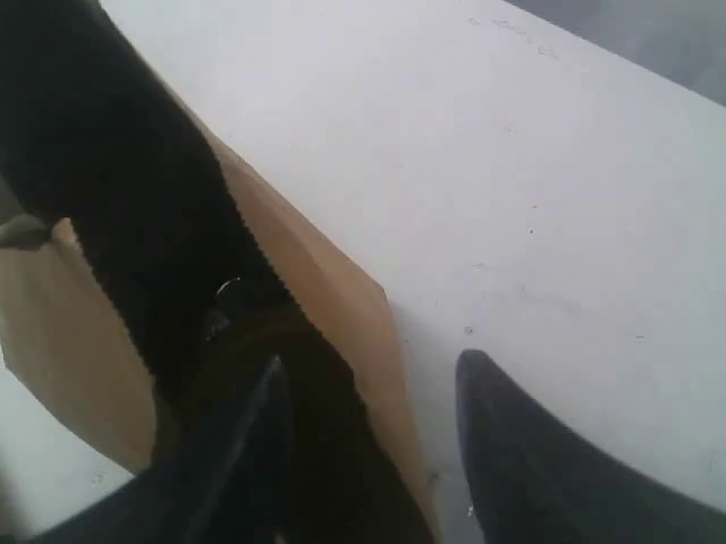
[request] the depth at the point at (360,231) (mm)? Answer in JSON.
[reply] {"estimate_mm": 438}
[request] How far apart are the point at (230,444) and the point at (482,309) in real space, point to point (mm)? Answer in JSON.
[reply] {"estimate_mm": 351}
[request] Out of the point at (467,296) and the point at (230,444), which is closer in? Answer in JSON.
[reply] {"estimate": "point at (230,444)"}
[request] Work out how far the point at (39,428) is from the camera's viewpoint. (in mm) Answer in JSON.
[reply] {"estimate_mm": 364}
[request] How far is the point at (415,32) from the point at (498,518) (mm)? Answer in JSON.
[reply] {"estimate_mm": 502}
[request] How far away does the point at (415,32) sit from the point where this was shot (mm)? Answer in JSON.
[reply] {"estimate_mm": 529}
